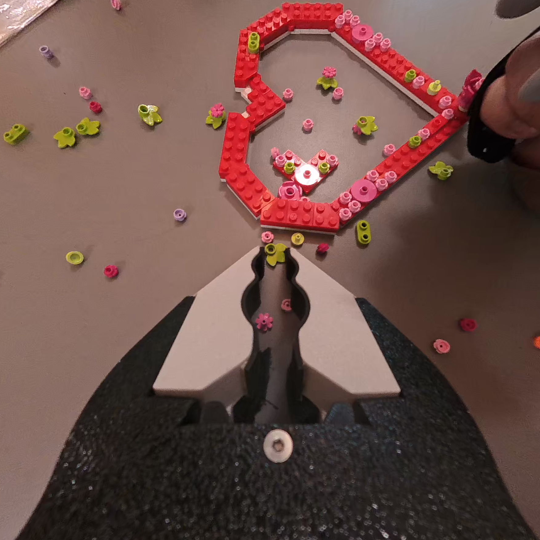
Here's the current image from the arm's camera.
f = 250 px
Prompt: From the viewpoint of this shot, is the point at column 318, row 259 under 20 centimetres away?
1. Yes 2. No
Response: 1. Yes

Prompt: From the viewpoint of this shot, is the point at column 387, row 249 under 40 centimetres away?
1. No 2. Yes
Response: 2. Yes

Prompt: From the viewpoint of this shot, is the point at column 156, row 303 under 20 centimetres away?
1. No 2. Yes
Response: 2. Yes

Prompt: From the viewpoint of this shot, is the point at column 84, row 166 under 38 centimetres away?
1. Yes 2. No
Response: 1. Yes

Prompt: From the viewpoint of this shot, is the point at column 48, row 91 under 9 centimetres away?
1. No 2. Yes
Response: 1. No

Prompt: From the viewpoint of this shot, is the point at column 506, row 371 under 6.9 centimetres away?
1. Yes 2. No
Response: 2. No

